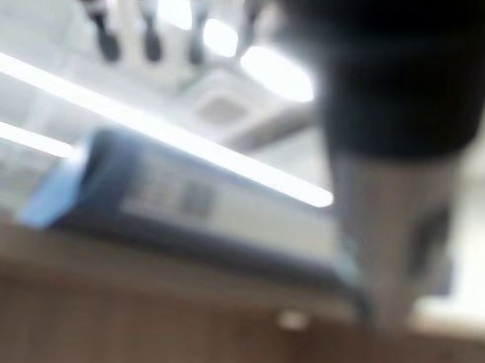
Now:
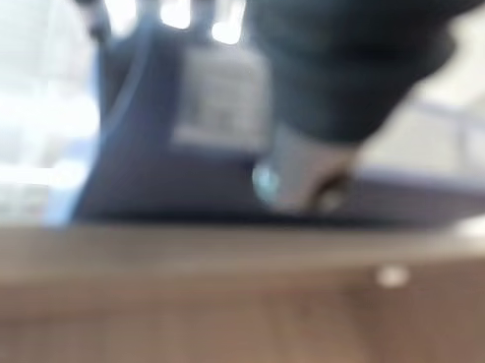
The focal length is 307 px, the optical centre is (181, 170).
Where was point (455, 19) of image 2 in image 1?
moved
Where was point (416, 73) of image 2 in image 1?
on the gripper
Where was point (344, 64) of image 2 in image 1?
on the gripper
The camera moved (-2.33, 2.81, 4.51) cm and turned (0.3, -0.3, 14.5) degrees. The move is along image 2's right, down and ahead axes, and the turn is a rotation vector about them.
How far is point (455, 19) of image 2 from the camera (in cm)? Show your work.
Same point in image 1: it moved, so can't triangulate
Depth by eye: about 6.7 cm
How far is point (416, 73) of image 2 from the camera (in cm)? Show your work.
Same point in image 1: it moves with the camera, so can't triangulate
Depth by eye: about 7.7 cm
